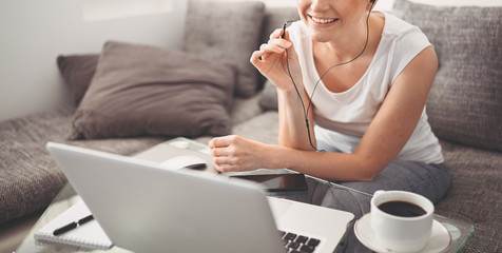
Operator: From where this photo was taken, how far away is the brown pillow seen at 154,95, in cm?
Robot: Roughly 248.3 cm.
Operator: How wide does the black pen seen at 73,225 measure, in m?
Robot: It measures about 0.012 m.
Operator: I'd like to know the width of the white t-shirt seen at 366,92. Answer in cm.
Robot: 47.6 cm or so.
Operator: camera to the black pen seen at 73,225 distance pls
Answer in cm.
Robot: Depth: 151.7 cm.
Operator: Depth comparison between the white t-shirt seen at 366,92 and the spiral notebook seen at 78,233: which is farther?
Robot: The white t-shirt is the farther one.
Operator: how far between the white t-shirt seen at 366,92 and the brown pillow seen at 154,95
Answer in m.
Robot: They're about 0.885 m apart.
